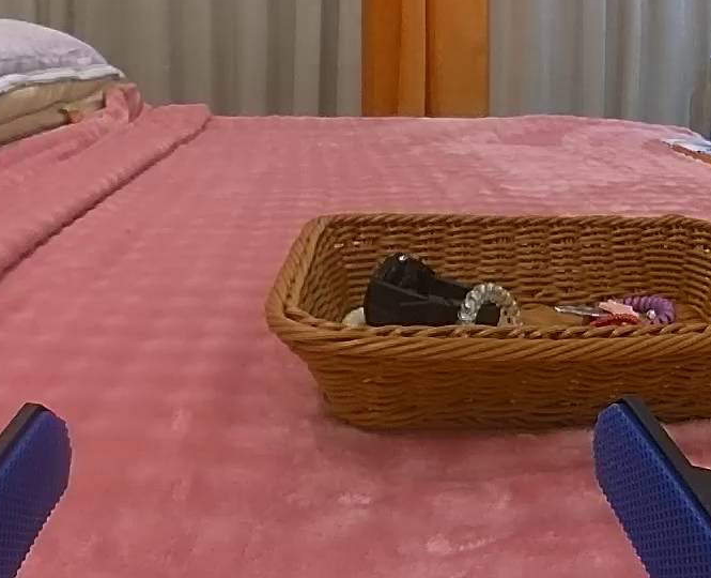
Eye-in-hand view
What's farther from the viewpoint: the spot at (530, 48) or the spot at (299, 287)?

The spot at (530, 48)

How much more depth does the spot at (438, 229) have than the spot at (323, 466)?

About 15.0 cm

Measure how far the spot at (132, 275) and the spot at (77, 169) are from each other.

About 39.6 cm

